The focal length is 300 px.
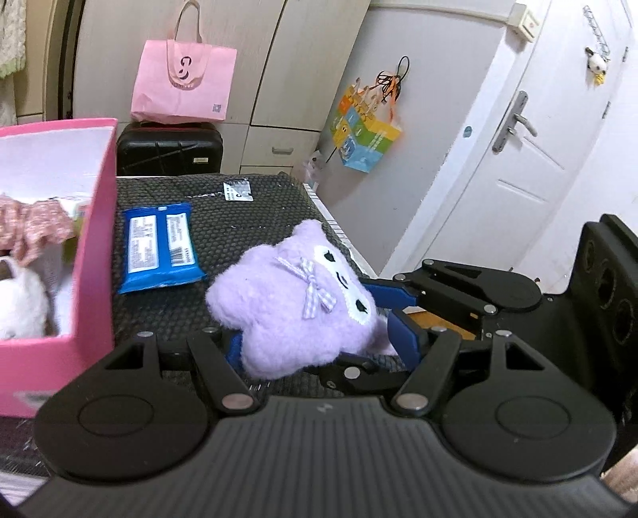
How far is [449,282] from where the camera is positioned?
0.589 feet

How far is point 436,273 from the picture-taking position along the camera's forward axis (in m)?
0.186

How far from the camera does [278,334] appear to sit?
12.3 cm

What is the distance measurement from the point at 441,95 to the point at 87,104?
1142mm

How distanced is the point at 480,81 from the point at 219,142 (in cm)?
79.9

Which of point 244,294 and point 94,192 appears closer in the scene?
point 244,294

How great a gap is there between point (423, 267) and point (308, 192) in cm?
34.1

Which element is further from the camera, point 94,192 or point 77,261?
point 94,192

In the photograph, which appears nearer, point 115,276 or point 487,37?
point 115,276

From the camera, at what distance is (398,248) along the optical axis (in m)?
0.948

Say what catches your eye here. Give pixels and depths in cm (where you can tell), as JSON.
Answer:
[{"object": "pink tote bag", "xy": [183, 83], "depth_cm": 74.2}, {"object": "pink box", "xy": [59, 246]}, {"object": "blue wipes packet", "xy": [160, 246], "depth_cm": 26.8}, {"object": "dark woven table", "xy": [247, 223], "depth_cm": 37.1}, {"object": "white door", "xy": [530, 139]}, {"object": "black suitcase", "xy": [170, 149], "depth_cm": 77.9}]

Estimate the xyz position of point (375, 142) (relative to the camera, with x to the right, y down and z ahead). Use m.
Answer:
(0.167, -0.329, 0.890)

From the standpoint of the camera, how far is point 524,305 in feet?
0.457

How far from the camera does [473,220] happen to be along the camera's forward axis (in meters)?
0.972

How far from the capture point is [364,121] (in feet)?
2.851

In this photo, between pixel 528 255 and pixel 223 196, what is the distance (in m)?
1.607

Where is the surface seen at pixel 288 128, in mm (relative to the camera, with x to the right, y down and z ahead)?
(-143, -500, 1190)

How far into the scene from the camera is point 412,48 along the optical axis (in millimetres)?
810
